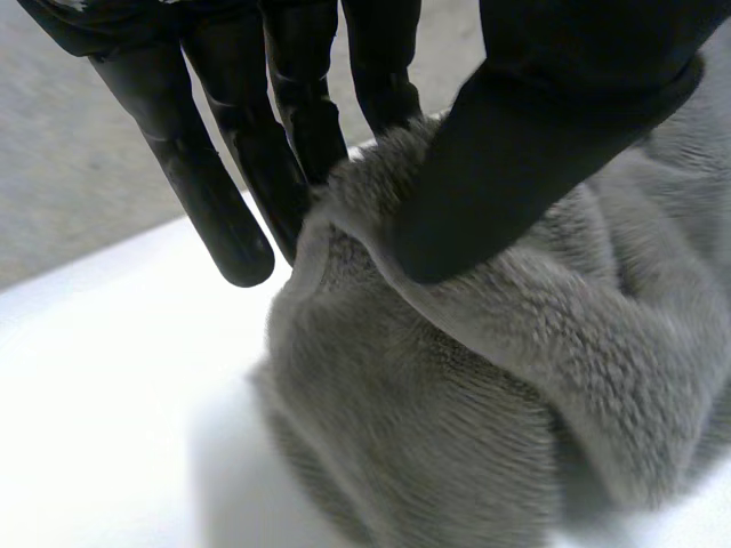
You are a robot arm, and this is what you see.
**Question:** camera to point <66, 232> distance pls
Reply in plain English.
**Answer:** The distance from the camera to point <66, 232> is 57.1 cm.

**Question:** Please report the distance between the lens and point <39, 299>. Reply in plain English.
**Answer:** Along the camera's viewing axis, point <39, 299> is 49.8 cm out.

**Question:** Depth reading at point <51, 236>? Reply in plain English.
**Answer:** Measured from the camera, point <51, 236> is 56.5 cm away.

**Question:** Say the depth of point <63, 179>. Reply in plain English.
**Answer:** The estimated depth of point <63, 179> from the camera is 55.2 cm.

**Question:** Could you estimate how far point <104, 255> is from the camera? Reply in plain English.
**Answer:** Point <104, 255> appears at a camera distance of 57.2 cm.

